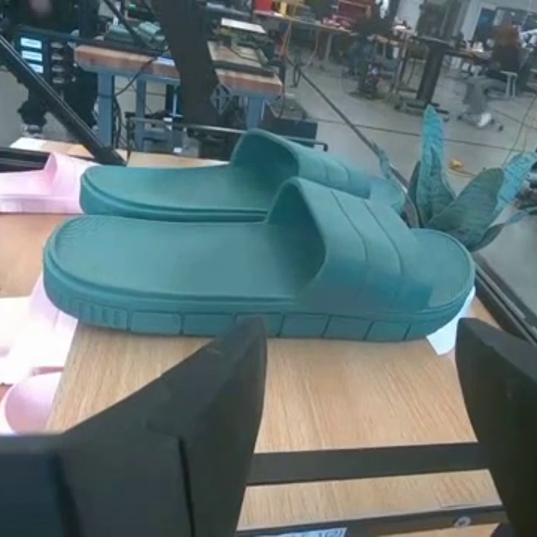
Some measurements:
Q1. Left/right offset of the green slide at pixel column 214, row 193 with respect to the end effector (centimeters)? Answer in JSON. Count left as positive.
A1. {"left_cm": 8.2}

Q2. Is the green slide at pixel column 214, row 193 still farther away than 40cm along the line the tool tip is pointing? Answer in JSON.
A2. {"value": false}

